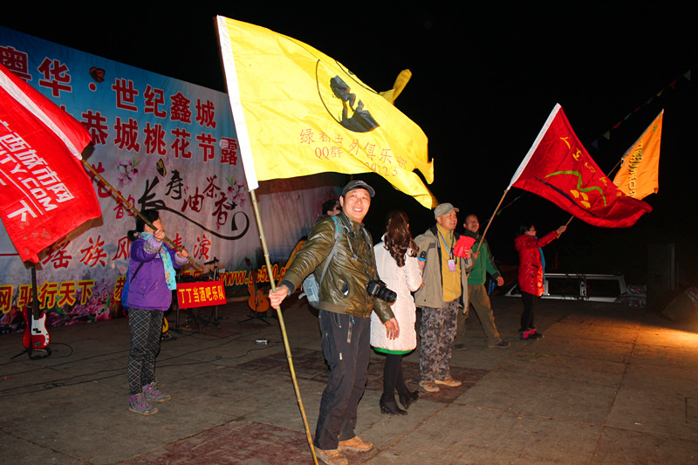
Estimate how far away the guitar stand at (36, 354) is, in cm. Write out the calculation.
Opposite edges: (24, 352), (51, 350)
Actual size: about 38.9 cm
Size in the image = sqrt((51 - 24)^2 + (352 - 350)^2) = 27 px
Focal length: about 480 px
Depth = focal length * actual size / size in the image = 480 * 38.9 / 27 = 691.6 cm
